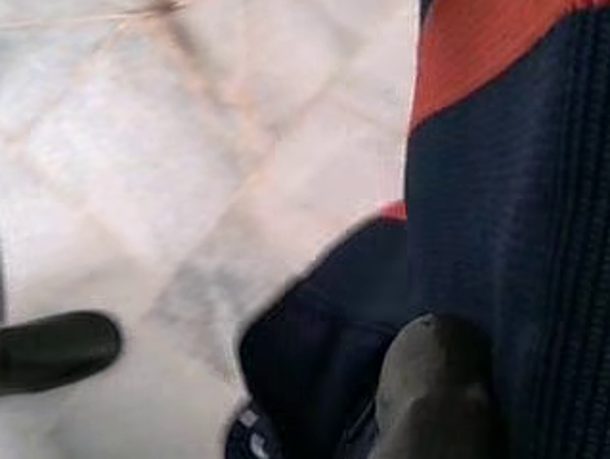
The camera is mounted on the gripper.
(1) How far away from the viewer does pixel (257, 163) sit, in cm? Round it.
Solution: 92 cm.
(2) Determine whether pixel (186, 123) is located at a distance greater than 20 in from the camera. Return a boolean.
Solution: True
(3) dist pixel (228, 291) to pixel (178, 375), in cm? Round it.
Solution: 11 cm.
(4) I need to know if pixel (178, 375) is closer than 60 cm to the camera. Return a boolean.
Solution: False
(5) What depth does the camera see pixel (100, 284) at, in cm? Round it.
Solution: 82 cm.
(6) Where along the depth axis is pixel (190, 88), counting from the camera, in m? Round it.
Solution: 0.95 m.
